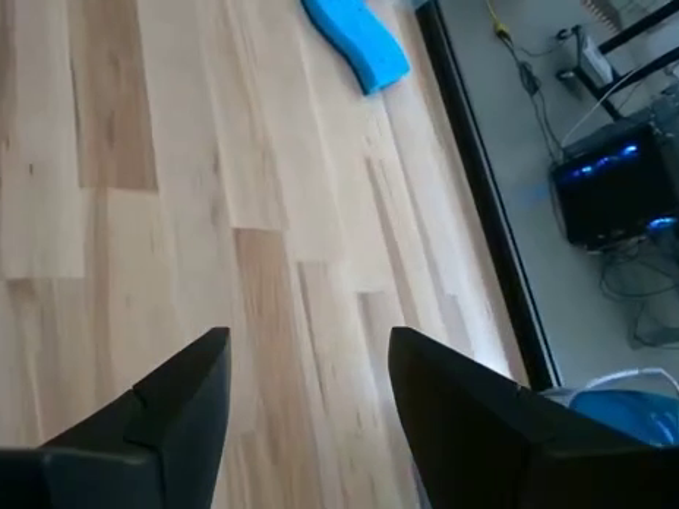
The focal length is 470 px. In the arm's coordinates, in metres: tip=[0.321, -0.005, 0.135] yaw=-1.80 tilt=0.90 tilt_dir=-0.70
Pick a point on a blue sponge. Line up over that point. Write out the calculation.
Blue sponge: at (346, 22)
Going straight down, the gripper lands at: (141, 409)
Offset right in the image ~ 0.129 m
Offset up in the image ~ 0.322 m
Image right, in the arm's axes = (cos(yaw), sin(yaw)) = (cos(-1.80), sin(-1.80)) = (-0.227, -0.974)
Image up, in the arm's axes = (-sin(yaw), cos(yaw)) = (0.974, -0.227)
Move = offset right * image right + offset up * image up = 0.129 * (-0.227, -0.974) + 0.322 * (0.974, -0.227) = (0.284, -0.199) m
New position = tip + move = (0.321, -0.005) + (0.284, -0.199) = (0.605, -0.204) m
Length of the move = sqrt(0.284**2 + (-0.199)**2) = 0.347 m
Lined up before the move (within 0.02 m)? 0.347 >= 0.02, so no
